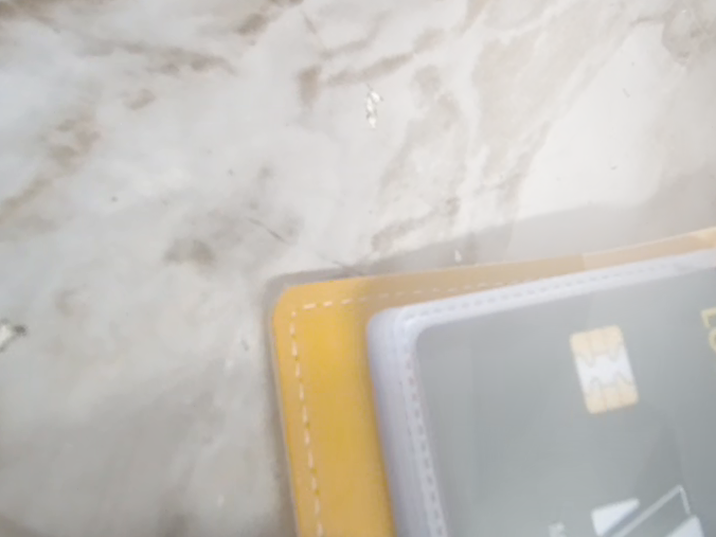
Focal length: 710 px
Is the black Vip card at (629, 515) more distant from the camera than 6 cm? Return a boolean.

True

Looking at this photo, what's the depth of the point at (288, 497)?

Depth: 10.2 cm.

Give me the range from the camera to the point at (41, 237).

The depth is 9.8 cm.

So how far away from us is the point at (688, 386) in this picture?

Close to 10.5 cm.

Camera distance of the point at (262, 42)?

Maybe 11.6 cm.

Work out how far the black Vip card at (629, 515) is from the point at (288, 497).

It's about 4.8 cm.

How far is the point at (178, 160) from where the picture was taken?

About 10.7 cm.

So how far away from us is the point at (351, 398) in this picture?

It's roughly 10.2 cm from the lens.

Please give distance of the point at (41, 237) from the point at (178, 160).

Around 2.1 cm, point to point.

